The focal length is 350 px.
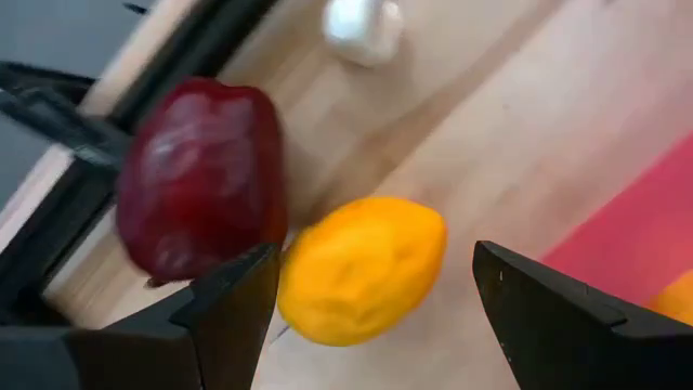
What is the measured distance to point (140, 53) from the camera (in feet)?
0.52

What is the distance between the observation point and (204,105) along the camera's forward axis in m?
0.13

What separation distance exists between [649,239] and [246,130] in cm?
18.2

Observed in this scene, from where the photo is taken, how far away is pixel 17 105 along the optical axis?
0.15m

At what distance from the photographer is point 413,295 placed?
128 millimetres

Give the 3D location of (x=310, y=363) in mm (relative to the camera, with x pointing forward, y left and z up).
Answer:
(189, 21, -89)

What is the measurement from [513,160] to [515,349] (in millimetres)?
99

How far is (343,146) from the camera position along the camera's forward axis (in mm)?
168

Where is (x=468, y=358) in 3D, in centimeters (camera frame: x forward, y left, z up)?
(17.8, -6.1, -8.1)

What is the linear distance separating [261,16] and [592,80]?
0.495ft

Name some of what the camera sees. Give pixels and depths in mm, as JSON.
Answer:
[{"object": "beet", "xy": [203, 178], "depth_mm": 123}]

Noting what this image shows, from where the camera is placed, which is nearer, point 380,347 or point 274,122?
point 274,122

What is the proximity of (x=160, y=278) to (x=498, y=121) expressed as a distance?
0.15m

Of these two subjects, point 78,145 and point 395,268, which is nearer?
point 395,268

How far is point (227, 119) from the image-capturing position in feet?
0.42

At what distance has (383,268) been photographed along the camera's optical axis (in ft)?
0.41

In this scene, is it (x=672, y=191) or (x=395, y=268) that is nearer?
(x=395, y=268)

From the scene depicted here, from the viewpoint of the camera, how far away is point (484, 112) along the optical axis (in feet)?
0.52
